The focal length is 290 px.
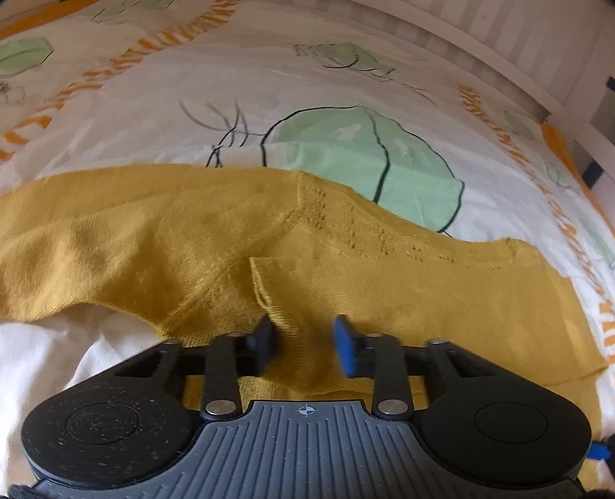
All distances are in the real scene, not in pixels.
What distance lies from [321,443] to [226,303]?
0.101 metres

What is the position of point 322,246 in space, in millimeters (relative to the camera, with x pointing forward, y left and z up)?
(190, -10, 2)

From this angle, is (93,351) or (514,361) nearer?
(93,351)

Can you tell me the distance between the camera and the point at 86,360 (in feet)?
0.337

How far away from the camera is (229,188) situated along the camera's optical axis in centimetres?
19.8

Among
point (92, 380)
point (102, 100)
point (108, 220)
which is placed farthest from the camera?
point (102, 100)

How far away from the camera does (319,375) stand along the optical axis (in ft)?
0.411

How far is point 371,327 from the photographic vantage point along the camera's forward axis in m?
0.154

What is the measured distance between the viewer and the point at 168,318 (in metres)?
0.123

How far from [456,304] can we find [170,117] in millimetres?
302

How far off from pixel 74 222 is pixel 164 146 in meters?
0.111

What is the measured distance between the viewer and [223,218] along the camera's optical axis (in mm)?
176

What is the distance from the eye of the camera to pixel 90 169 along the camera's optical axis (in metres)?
0.166

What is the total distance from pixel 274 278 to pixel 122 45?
0.561 meters

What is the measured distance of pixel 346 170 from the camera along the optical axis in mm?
261

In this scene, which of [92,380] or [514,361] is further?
[514,361]

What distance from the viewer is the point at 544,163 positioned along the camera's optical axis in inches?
22.31

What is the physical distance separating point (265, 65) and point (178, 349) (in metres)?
0.474

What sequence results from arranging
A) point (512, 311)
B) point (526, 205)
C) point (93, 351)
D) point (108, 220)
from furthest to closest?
point (526, 205) > point (512, 311) > point (108, 220) > point (93, 351)

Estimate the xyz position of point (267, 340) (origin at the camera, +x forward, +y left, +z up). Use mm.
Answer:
(106, 15, -35)

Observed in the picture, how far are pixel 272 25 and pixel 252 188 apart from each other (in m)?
0.716

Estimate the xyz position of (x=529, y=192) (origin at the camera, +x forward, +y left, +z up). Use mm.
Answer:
(373, -367, 97)

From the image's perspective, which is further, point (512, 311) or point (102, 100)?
point (102, 100)
